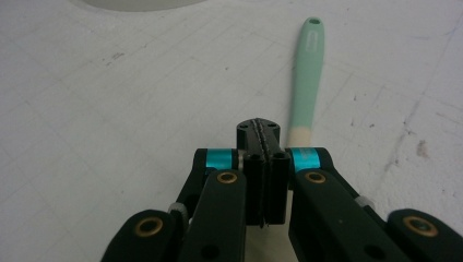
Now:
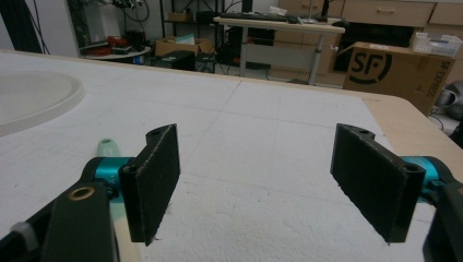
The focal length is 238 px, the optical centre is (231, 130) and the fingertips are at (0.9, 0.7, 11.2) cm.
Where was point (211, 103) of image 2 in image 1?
out of view
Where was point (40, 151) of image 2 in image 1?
[237, 29]
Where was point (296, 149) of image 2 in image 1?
out of view
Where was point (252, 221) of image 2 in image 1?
out of view
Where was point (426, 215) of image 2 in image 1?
out of view
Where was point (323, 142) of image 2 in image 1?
out of view
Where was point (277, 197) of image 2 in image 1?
out of view
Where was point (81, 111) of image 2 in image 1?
out of view
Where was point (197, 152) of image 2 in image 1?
[444, 68]
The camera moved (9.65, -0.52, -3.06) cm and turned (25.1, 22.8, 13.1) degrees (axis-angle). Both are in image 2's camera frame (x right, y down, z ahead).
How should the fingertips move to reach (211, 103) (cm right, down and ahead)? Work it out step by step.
Match in image 1: out of view, so can't triangulate
Depth by eye: about 33.7 cm
Right of the camera = (x - centre x) * depth / focal length = (211 - 231) * 33.7 / 238 = -2.8 cm
Down from the camera = (y - centre y) * depth / focal length = (103 - 130) * 33.7 / 238 = -3.8 cm
Offset = (right, down, depth) - fingertips = (-2.8, -3.8, 33.7) - (0.9, 0.7, 11.2) = (-3.7, -4.5, 22.5) cm
If I closed now, would that point be between the fingertips? no
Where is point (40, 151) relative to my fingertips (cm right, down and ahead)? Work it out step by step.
Match in image 1: (237, 29)
Lens distortion: small
With the camera's turn undone = (237, 29) rotated by (-25.1, -22.8, -13.1) degrees = (129, 148)
Parallax in x = 129 - 40 = 89 px
Pixels from centre = 129 - 231 = -102 px
Depth = (focal length * move right - pixels from centre * move ahead) / parallax = (238 * 9.65 - (-102) * (-3.06)) / 89 = (2296.7 - 312.12) / 89 = 1984.58 / 89 = 22.3 cm
Right of the camera: about -18.1 cm
Down from the camera: about 1.9 cm
Offset = (right, down, depth) - fingertips = (-18.1, 1.9, 22.3) - (0.9, 0.7, 11.2) = (-19.0, 1.2, 11.1) cm
If I closed now, would that point be between the fingertips? no
